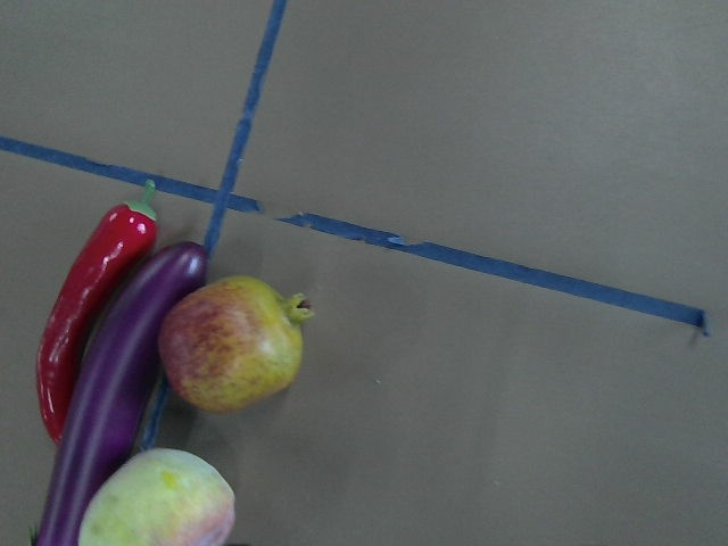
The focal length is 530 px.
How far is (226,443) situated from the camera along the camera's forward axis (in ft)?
1.092

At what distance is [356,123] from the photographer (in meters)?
0.350

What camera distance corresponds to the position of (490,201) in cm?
33.1

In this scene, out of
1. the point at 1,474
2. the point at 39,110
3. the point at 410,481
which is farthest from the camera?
the point at 39,110

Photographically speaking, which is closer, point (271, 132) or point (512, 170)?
point (512, 170)

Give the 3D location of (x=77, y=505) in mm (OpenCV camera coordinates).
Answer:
(-165, 135, 301)

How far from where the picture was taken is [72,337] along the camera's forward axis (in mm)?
339

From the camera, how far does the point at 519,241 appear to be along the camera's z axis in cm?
32.5

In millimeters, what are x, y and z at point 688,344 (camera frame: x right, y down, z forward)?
(187, 42, 304)

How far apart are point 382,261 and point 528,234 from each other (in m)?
0.091

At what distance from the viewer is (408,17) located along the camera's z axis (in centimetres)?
35.5

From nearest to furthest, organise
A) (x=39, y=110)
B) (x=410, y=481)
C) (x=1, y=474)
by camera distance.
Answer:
(x=410, y=481)
(x=1, y=474)
(x=39, y=110)

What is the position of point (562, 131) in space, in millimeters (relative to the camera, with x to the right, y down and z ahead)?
(124, -88, 330)

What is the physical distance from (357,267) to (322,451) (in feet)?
0.379

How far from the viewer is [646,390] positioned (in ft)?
0.997

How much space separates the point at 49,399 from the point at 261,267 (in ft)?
0.520

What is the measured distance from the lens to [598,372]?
30.9cm

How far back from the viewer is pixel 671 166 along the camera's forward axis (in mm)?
319

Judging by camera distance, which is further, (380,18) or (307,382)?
(380,18)

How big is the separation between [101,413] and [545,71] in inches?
13.60

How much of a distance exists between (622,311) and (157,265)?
28.1 cm

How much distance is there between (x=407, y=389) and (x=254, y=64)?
0.801ft

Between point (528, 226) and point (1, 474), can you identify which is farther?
point (1, 474)
